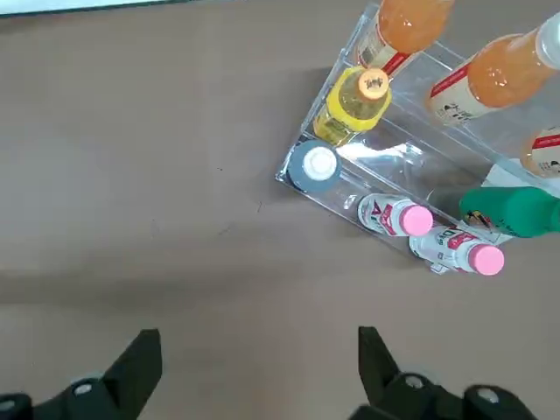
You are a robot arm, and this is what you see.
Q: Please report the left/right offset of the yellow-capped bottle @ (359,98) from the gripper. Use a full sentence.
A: Centering the tool tip on the yellow-capped bottle @ (359,98) calls for a sideways translation of 3.2 inches right.
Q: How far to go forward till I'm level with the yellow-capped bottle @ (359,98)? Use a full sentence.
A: The fingertips would come level with the yellow-capped bottle @ (359,98) after a forward move of 7.2 inches.
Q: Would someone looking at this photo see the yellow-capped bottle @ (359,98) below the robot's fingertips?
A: No.
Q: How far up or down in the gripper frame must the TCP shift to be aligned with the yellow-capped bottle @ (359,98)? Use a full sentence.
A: To line the gripper up with the yellow-capped bottle @ (359,98) in its own frame, it must move 5.6 inches up.
